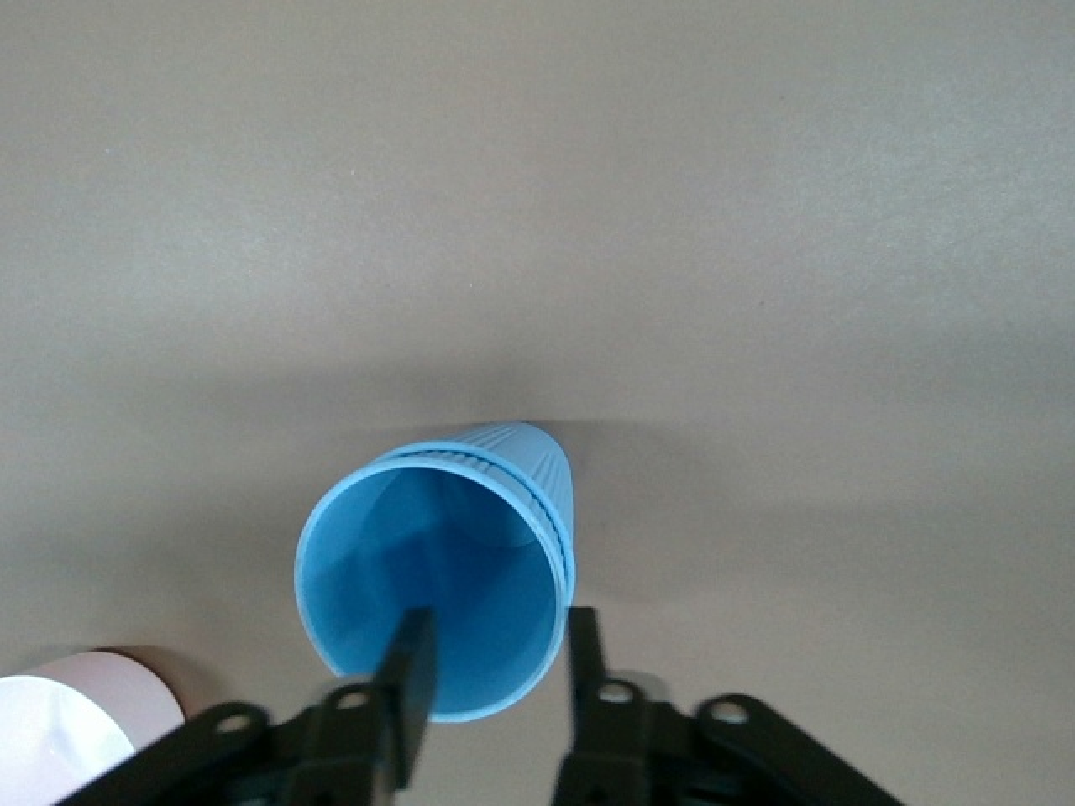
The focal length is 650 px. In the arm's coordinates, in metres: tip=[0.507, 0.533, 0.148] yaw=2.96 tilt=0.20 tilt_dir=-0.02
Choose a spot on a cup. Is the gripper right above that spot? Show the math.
Cup: pixel (454, 524)
Going straight down, the gripper lands at: (577, 482)
Error right in the picture ≈ -0.056 m
Error up in the picture ≈ -0.016 m
Picture right, in the arm's axes = (cos(yaw), sin(yaw)) = (cos(2.96), sin(2.96)) = (-0.984, 0.181)
Picture up, in the arm's axes = (-sin(yaw), cos(yaw)) = (-0.181, -0.984)
Move = error right · picture right + error up · picture up = -0.056 · (-0.984, 0.181) + (-0.016) · (-0.181, -0.984) = (0.058, 0.006) m
Goal = tip + move = (0.507, 0.533) + (0.058, 0.006) = (0.565, 0.539) m
Length of the move = √(0.058² + 0.006²) = 0.058 m
Lined up (within 0.02 m)? 0.058 ≥ 0.02, so no
